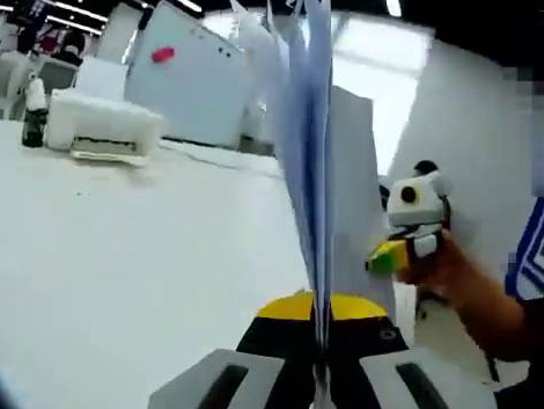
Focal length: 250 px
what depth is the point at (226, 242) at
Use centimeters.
46.7 cm
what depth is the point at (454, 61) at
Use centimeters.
170.9 cm
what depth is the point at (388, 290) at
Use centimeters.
22.5 cm
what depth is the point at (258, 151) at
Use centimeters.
250.6 cm
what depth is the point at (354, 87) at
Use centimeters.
229.4 cm
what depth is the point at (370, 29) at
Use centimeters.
211.9 cm
